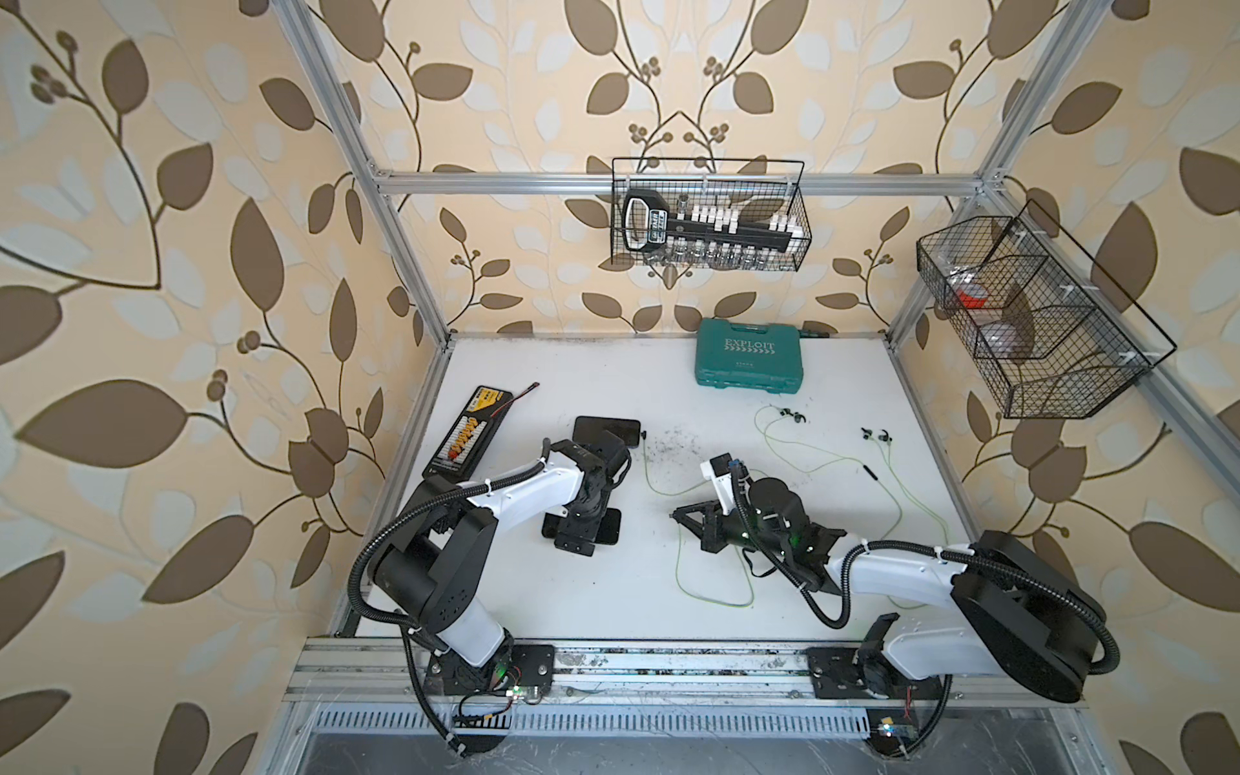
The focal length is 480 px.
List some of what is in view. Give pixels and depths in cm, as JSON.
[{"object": "blue edged black smartphone", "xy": [623, 429], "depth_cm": 106.9}, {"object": "green plastic tool case", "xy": [728, 353], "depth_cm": 114.1}, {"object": "black yellow battery pack", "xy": [456, 459], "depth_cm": 95.8}, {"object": "black socket holder rail", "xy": [646, 222], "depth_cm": 86.0}, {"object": "red item in basket", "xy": [971, 295], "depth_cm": 82.4}]
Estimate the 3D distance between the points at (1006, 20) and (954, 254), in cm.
35.7
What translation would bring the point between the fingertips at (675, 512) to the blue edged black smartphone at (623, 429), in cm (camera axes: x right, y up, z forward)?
-9.8, 12.1, 24.0
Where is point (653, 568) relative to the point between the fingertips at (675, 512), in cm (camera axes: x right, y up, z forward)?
-3.6, -11.2, 4.0
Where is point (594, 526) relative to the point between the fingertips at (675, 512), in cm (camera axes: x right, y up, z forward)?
-13.8, -1.5, -3.0
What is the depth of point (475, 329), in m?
1.269
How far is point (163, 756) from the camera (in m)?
0.550
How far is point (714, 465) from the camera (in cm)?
76.6
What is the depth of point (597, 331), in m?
1.261
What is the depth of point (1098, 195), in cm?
71.5
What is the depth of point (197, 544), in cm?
58.8
